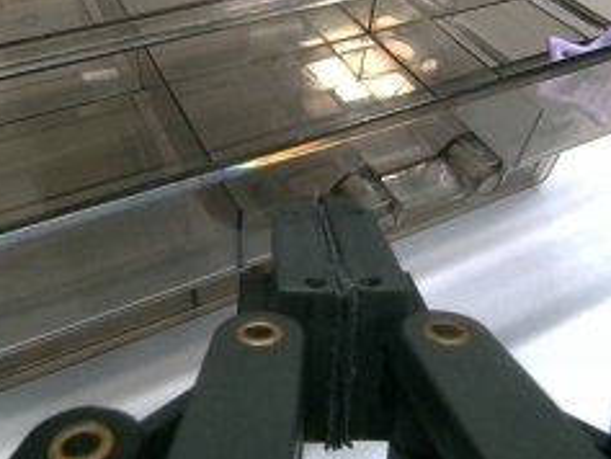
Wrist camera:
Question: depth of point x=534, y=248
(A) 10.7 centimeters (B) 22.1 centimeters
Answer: B

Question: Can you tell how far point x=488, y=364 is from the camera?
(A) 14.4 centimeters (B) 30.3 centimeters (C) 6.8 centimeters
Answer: C

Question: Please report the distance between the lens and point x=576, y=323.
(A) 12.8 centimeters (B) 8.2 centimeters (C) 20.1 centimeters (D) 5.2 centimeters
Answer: C

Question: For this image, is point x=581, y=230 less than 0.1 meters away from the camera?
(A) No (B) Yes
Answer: A

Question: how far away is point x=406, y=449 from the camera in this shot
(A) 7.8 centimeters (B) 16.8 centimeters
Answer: A

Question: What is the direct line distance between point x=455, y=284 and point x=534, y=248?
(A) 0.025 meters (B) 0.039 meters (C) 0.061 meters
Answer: B

